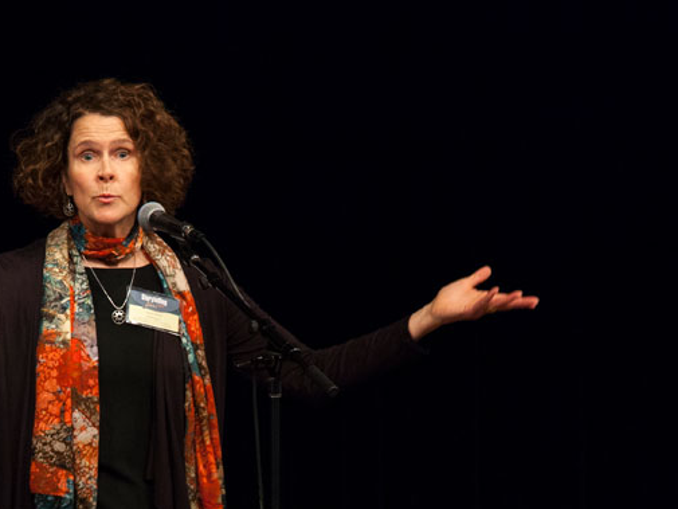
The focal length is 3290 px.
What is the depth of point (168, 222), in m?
4.570
